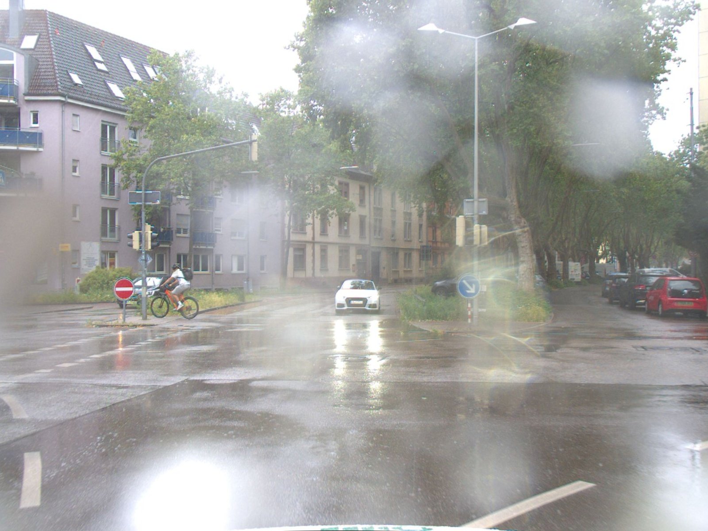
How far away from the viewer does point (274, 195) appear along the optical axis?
6370 centimetres

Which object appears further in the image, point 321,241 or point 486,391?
point 321,241

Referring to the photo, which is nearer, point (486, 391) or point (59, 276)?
point (486, 391)

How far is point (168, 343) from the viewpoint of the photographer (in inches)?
856

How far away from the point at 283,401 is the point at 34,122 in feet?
139

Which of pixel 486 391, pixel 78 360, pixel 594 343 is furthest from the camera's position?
pixel 78 360

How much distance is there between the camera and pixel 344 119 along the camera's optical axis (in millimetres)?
33384

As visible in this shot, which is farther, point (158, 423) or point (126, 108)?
point (126, 108)

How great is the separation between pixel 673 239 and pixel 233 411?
116ft

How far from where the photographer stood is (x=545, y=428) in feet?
61.8

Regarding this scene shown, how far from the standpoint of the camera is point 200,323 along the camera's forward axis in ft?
73.1

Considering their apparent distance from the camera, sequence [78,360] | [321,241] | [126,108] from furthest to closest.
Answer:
[321,241] → [126,108] → [78,360]

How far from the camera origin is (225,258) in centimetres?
5790

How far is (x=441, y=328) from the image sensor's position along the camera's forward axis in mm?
19676

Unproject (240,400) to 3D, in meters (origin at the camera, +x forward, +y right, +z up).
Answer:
(8.28, -1.32, -1.50)

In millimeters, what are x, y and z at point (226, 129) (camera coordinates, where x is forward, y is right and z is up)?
(47213, -8491, 8602)

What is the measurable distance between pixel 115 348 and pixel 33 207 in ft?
87.9

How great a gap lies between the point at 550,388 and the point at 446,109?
14.3 meters

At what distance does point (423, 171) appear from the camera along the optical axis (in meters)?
49.2

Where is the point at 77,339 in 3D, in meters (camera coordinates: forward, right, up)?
(20.99, -8.19, -2.09)

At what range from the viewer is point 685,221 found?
35547mm

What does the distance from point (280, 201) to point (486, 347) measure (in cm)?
4701

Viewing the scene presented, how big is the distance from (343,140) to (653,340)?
67.3ft
